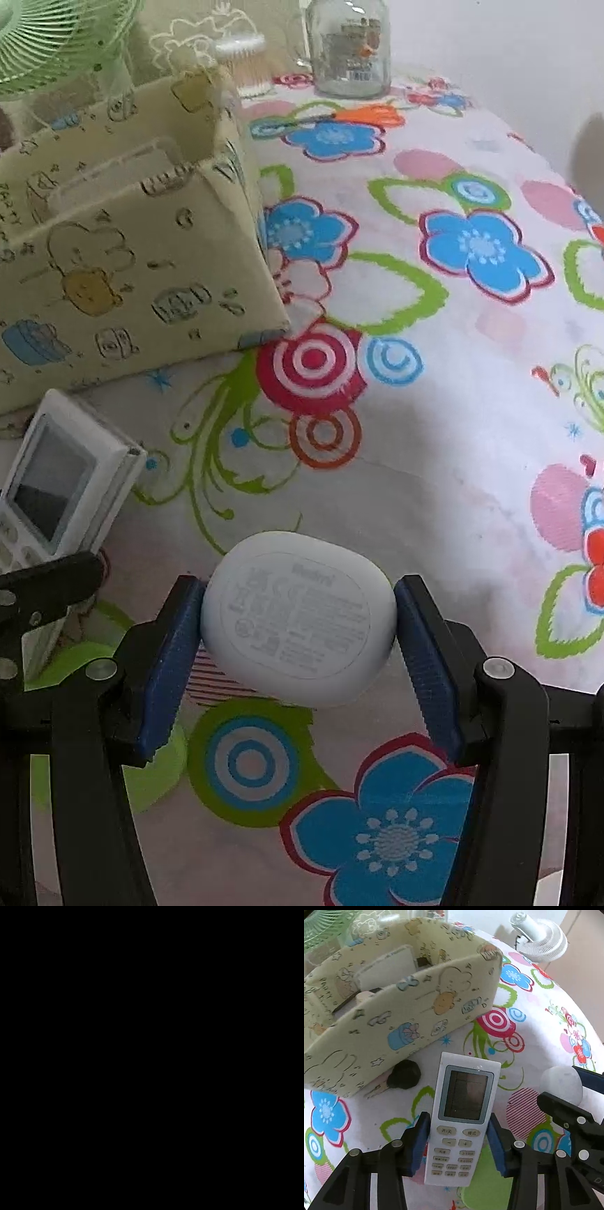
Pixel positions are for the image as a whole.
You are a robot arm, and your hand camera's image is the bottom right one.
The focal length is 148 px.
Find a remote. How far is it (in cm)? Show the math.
Pixel: (463, 1121)
Endpoints: (431, 1117), (487, 1126)
Apparent size = sqrt((487 - 431)^2 + (1126 - 1117)^2) = 57 px
Real size ≈ 4.3 cm
Depth = focal length * real size / apparent size = 148 * 4.3 / 57 = 11.2 cm
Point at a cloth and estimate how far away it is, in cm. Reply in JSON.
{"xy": [538, 1044], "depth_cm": 17.8}
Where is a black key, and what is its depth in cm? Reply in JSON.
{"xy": [405, 1075], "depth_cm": 15.0}
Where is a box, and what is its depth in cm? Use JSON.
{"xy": [397, 1005], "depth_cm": 7.8}
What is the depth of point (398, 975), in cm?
15.3
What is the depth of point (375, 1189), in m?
0.118
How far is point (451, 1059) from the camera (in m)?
0.102
